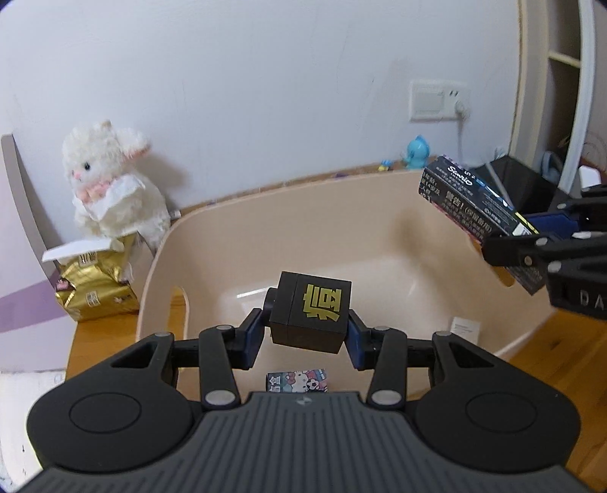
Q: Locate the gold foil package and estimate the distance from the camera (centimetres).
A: 97,290, 28.7 centimetres
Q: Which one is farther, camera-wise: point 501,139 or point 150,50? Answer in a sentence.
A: Point 501,139 sits farther back.
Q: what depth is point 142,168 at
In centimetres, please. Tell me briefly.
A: Around 43.2 centimetres.
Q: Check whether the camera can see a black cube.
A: Yep
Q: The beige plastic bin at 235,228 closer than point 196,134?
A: Yep
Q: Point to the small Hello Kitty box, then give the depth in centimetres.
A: 298,381, 21.1 centimetres
